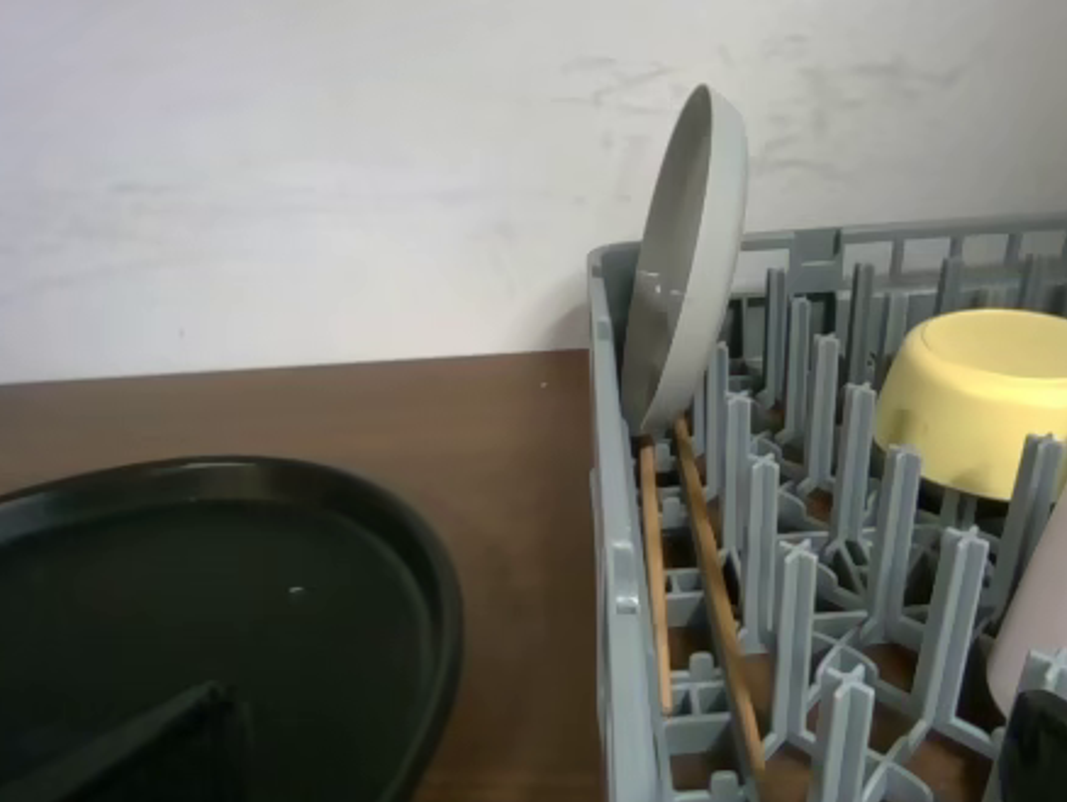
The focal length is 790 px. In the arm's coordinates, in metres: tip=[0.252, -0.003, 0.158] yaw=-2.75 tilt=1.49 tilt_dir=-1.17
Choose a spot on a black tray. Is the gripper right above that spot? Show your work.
Black tray: pixel (127, 586)
Spot straight below the gripper: below the picture
Error right in the picture: about -0.263 m
Error up in the picture: about 0.241 m
Picture right, in the arm's axes = (cos(yaw), sin(yaw)) = (cos(-2.75), sin(-2.75)) = (-0.924, -0.382)
Picture up, in the arm's axes = (-sin(yaw), cos(yaw)) = (0.382, -0.924)
Move = error right * picture right + error up * picture up = -0.263 * (-0.924, -0.382) + 0.241 * (0.382, -0.924) = (0.335, -0.122) m
New position = tip + move = (0.252, -0.003) + (0.335, -0.122) = (0.587, -0.125) m
Distance to move = sqrt(0.335^2 + (-0.122)^2) = 0.357 m
Lined up (within 0.02 m)? 0.357 >= 0.02, so no
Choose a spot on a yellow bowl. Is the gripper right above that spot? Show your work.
Yellow bowl: pixel (1004, 376)
Spot straight below the gripper: below the picture
Error right in the picture: about 0.153 m
Error up in the picture: about 0.233 m
Picture right, in the arm's axes = (cos(yaw), sin(yaw)) = (cos(-2.75), sin(-2.75)) = (-0.924, -0.382)
Picture up, in the arm's axes = (-sin(yaw), cos(yaw)) = (0.382, -0.924)
Move = error right * picture right + error up * picture up = 0.153 * (-0.924, -0.382) + 0.233 * (0.382, -0.924) = (-0.052, -0.274) m
New position = tip + move = (0.252, -0.003) + (-0.052, -0.274) = (0.200, -0.277) m
Distance to move = sqrt((-0.052)^2 + (-0.274)^2) = 0.279 m
Lined up (within 0.02 m)? 0.279 >= 0.02, so no
